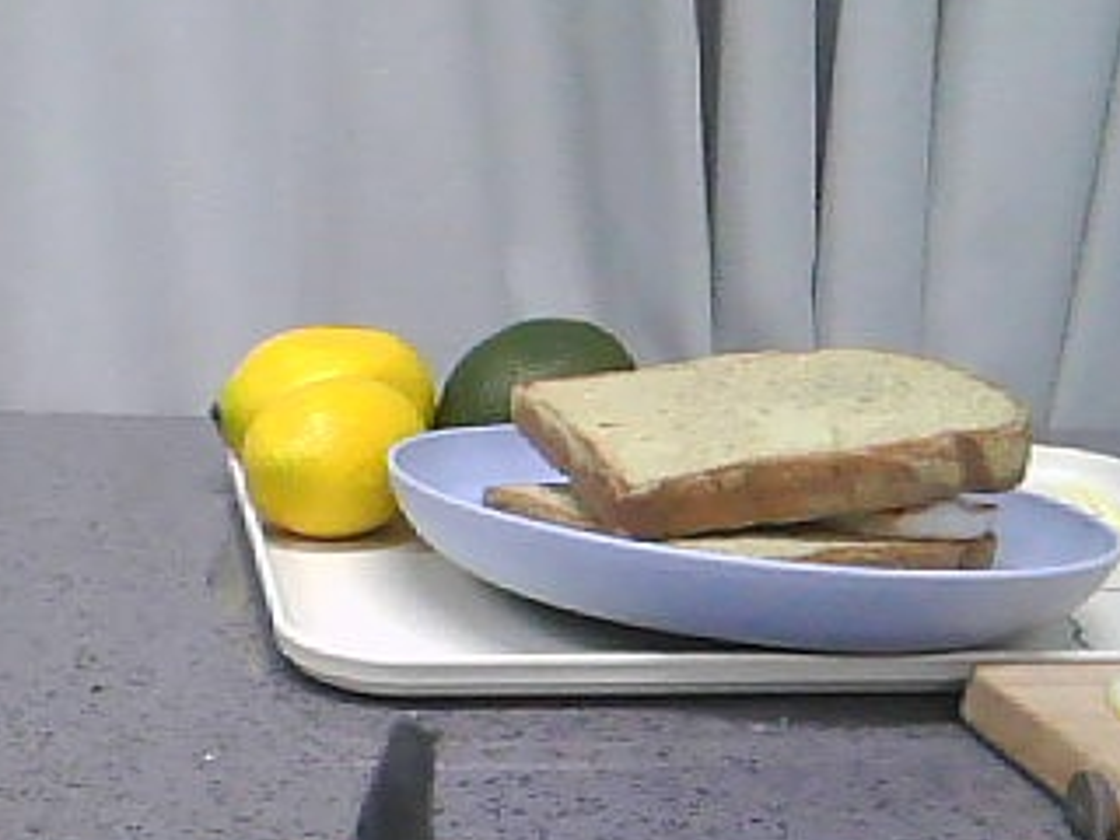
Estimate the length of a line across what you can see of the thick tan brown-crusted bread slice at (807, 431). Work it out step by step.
Physical size ~ 14.2 cm
Edge pixels: (559, 465), (1020, 402)
Apparent size = sqrt((1020 - 559)**2 + (465 - 402)**2) = 465 px
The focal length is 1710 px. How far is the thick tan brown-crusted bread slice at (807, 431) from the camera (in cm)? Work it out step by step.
Distance from the camera = focal length * physical size / apparent size = 1710 * 14.2 / 465 = 52.2 cm
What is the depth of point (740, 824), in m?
0.398
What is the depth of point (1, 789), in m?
0.395
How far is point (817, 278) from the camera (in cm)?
82.7
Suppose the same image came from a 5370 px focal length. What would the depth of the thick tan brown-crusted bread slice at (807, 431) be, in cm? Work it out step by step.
Distance from the camera = focal length * physical size / apparent size = 5370 * 14.2 / 465 = 164.0 cm
